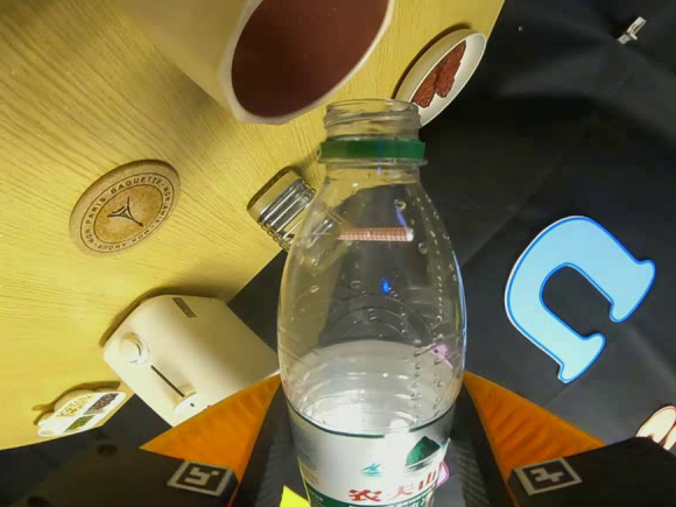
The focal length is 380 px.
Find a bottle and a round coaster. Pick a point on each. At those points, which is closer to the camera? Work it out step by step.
Bottle: at (373, 331), depth ≈ 9.9 cm
Round coaster: at (125, 206), depth ≈ 23.4 cm
Comparison: 9.9 < 23.4
Closer: bottle
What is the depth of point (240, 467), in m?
0.07
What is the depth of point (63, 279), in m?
0.22
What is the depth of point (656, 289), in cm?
65.1
